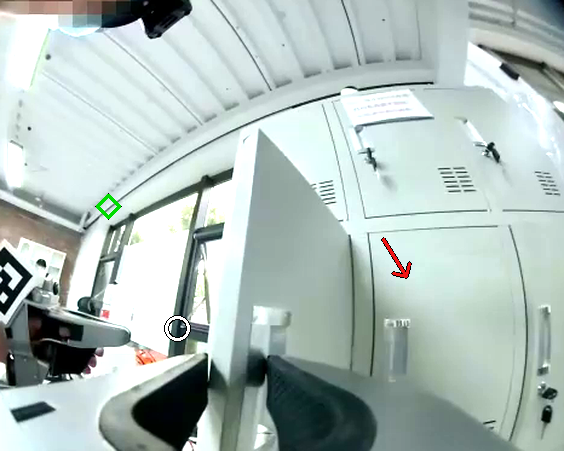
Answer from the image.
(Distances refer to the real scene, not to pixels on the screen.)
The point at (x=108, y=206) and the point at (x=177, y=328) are 96.6in apart.
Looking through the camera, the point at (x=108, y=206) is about 82.7in away.
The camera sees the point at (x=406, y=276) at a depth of 10.5in.
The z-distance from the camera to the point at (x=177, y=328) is 42.8in.
